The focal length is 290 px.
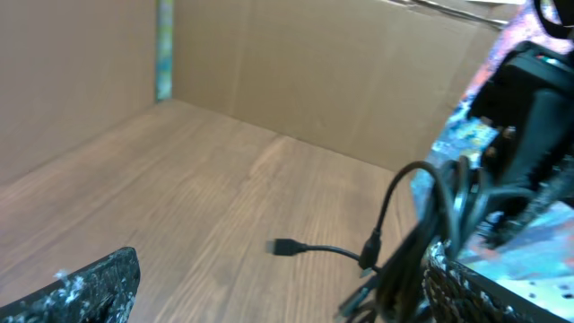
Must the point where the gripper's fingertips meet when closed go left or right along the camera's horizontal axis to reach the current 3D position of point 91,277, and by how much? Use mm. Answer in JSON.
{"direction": "left", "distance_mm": 48}

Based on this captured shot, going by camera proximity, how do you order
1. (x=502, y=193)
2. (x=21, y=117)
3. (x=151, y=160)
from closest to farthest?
(x=502, y=193) < (x=21, y=117) < (x=151, y=160)

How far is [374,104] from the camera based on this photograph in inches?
31.26

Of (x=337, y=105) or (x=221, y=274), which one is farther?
(x=337, y=105)

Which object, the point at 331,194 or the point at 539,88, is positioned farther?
the point at 331,194

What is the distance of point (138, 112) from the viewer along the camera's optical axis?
2.675ft

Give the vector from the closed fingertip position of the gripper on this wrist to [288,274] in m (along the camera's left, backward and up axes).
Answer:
(-0.002, -0.410, -0.161)

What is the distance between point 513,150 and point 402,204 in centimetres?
64.0

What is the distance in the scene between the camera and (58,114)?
1.891 ft

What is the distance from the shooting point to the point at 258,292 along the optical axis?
1.525 feet

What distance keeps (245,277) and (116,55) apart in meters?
0.579

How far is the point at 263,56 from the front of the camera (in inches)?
31.60

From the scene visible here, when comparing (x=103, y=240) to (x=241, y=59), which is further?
(x=241, y=59)

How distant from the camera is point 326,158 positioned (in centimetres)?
85.3

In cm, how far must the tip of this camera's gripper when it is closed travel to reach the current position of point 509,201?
13.0

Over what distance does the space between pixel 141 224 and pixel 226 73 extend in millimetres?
509

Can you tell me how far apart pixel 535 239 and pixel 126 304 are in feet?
3.787

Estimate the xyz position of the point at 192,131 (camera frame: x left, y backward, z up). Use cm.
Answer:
(26.3, -80.4, 8.4)

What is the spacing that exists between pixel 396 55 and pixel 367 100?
0.442 feet

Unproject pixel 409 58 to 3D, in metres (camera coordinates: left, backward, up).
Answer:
(-0.301, -0.719, 0.256)

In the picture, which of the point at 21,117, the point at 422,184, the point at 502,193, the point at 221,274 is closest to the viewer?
the point at 502,193

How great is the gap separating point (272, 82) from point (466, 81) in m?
0.501

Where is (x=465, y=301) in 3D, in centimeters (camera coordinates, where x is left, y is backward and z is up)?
(-4.6, -7.6, -3.6)

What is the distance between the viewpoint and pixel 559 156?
149mm

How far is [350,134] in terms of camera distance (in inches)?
33.60

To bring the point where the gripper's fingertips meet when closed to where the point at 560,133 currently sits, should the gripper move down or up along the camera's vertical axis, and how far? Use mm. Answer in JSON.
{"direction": "up", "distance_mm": 49}

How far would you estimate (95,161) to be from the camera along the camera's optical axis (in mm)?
616
